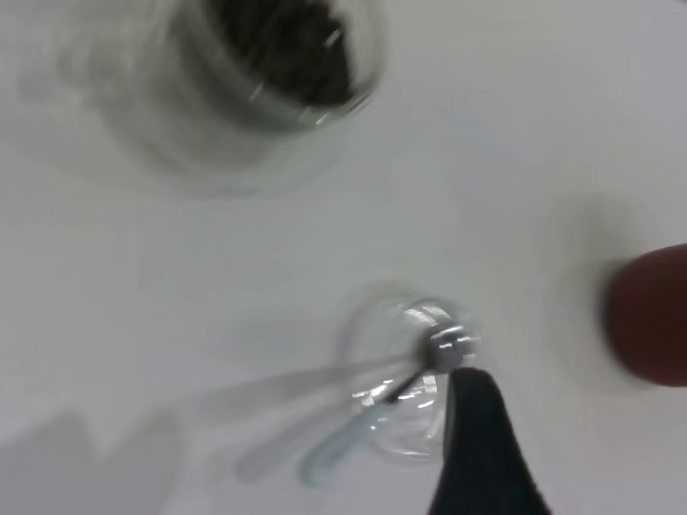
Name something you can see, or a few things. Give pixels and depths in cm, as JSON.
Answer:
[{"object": "cup lid", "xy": [412, 431], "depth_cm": 32.8}]

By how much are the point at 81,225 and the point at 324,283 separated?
113 mm

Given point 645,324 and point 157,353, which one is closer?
point 157,353

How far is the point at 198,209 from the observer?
29.0 cm

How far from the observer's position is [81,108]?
271mm

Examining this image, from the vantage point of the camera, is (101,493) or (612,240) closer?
(101,493)

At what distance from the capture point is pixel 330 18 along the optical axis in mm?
261

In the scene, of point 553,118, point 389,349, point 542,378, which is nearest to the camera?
point 389,349

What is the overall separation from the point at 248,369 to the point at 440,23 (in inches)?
10.05

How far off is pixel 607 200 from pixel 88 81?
1.154ft

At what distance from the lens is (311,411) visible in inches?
11.82

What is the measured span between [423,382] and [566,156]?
21.1 centimetres

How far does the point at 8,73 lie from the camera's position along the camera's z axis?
258 mm

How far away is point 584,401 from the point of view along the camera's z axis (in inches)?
15.93

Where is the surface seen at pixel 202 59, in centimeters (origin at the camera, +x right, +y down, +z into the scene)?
(-5.5, -7.7, 24.6)

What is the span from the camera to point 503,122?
0.43 metres

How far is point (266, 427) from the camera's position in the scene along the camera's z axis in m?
0.29

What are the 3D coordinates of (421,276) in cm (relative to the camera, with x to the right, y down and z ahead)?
(3.8, 0.6, 35.5)
